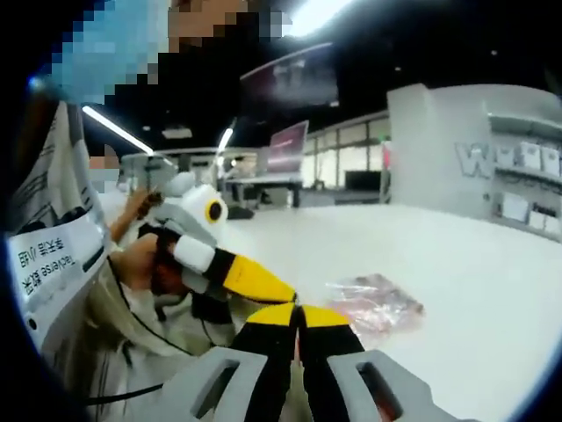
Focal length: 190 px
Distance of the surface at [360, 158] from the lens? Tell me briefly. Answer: Roughly 389.8 cm from the viewpoint.
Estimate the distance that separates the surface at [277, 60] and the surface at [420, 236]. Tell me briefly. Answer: approx 98.8 cm
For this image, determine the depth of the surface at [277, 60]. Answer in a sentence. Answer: The surface at [277, 60] sits about 68.9 cm away.
